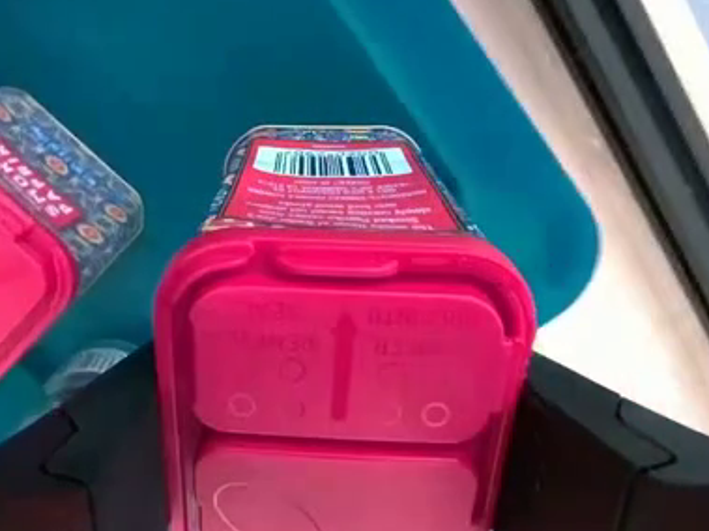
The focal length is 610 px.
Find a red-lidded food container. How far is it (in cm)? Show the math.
Location: (345, 309)
Opposite edges: (159, 361), (526, 361)
Apparent size = 526 - 159 = 367 px
Physical size ~ 4.6 cm
Distance = focal length * physical size / apparent size = 610 * 4.6 / 367 = 7.6 cm
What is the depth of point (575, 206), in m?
0.158
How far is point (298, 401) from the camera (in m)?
0.078
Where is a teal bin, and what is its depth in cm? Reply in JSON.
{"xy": [191, 32], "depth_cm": 20.3}
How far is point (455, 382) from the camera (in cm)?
7.7
